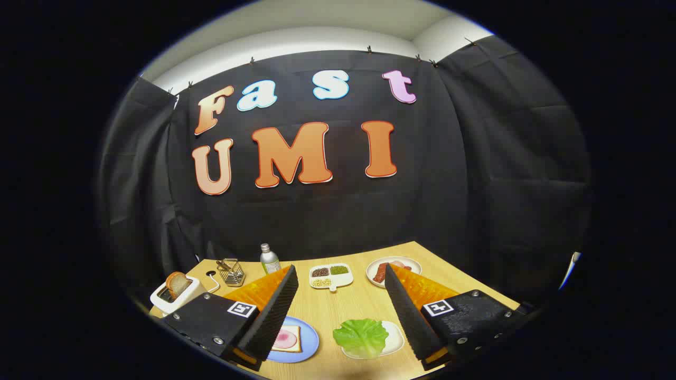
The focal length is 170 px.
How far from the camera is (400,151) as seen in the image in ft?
2.558

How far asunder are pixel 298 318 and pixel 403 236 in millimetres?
680

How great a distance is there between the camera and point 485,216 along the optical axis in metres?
0.661

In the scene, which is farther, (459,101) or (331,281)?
(459,101)

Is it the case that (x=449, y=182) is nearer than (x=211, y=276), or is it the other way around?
(x=211, y=276)

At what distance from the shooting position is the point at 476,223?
0.726 meters

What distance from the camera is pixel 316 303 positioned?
0.419m

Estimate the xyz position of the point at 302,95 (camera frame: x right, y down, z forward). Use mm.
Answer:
(-190, -566, 692)

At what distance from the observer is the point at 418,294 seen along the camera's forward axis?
85mm

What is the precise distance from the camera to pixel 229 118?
2.216ft

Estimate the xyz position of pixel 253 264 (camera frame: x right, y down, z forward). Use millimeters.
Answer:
(-398, 350, 654)

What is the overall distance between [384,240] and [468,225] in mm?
513

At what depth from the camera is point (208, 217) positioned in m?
0.768

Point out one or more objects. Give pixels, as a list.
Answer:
- tray [395,340]

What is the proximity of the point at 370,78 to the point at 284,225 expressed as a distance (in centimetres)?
98.3

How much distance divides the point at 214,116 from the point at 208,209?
23.89 inches

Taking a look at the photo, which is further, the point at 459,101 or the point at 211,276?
the point at 459,101

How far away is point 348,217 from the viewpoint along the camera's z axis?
2.647 ft
